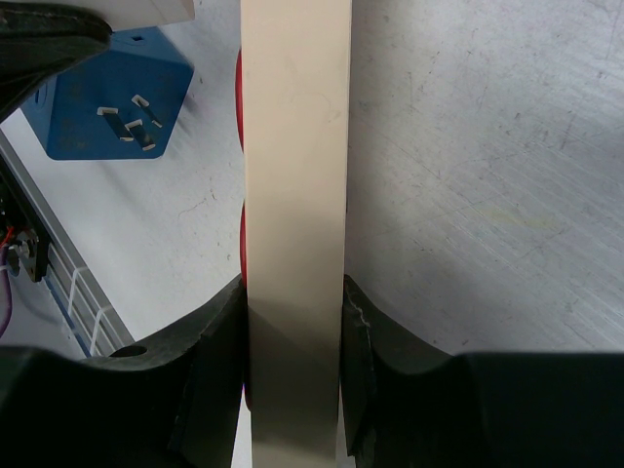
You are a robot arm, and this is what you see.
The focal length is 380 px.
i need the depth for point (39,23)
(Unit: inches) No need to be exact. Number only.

4

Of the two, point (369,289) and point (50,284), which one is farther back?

point (50,284)

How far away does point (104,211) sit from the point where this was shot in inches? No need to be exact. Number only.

11

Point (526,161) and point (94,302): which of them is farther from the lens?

point (94,302)

